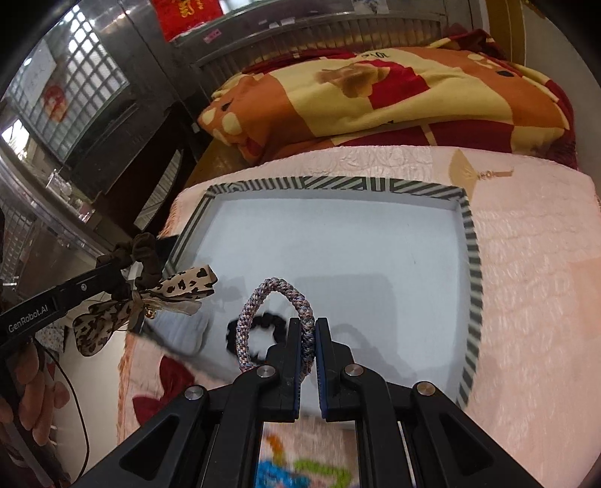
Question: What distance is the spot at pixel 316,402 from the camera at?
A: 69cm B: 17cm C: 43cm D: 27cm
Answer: B

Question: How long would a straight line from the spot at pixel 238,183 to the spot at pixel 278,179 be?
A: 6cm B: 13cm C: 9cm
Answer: A

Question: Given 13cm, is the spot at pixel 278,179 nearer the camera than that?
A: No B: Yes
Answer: A

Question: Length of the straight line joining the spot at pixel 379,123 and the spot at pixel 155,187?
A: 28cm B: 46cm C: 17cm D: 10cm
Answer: B

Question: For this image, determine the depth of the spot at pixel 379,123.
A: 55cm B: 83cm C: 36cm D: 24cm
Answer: D

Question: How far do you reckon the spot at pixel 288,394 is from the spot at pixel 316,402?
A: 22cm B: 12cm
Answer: B

